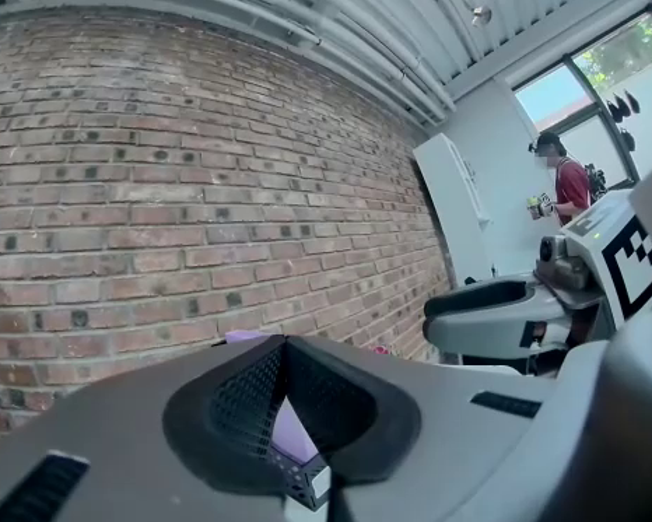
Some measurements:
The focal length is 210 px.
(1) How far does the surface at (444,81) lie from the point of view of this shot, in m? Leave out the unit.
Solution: 1.940
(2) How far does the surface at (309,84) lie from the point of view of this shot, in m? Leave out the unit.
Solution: 0.957
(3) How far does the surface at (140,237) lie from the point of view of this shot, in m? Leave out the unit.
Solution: 0.376
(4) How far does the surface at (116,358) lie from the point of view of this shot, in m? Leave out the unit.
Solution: 0.305
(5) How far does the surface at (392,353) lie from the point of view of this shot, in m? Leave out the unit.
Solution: 0.897
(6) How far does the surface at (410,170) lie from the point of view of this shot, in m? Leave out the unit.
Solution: 1.513
